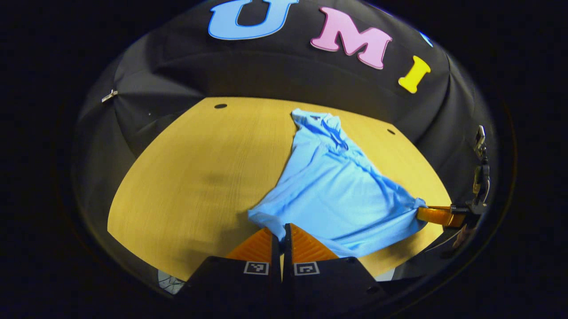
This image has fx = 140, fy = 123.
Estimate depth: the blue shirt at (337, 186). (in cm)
24.1 cm.

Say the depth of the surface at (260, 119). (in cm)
41.0 cm.

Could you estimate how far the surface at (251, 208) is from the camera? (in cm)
20.0 cm.

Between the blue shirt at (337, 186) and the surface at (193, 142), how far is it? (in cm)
33.4 cm.

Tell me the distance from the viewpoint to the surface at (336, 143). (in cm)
34.2 cm.

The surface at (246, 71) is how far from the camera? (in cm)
44.5 cm.

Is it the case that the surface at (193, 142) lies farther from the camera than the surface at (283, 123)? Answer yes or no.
No.

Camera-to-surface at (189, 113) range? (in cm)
40.3 cm.

